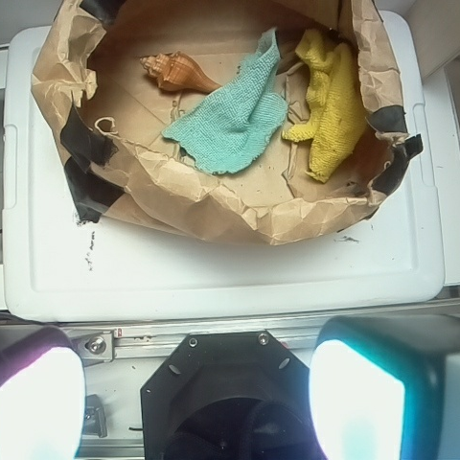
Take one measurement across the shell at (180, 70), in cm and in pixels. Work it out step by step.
Actual size ≈ 3.3 cm
Edges: (179, 91), (181, 53)
Size in the image = √((181 - 179)² + (91 - 53)²) = 38 px
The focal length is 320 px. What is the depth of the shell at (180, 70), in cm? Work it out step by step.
Distance from the camera = focal length × actual size / size in the image = 320 × 3.3 / 38 = 27.8 cm
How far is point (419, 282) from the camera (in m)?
0.28
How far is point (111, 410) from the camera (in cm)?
28.7
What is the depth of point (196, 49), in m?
0.30
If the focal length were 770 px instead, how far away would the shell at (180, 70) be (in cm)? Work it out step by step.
Distance from the camera = focal length × actual size / size in the image = 770 × 3.3 / 38 = 66.9 cm
